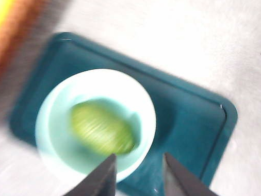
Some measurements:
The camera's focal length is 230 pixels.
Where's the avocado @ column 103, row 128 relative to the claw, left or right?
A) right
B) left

B

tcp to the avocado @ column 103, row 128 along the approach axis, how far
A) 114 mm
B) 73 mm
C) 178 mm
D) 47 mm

A

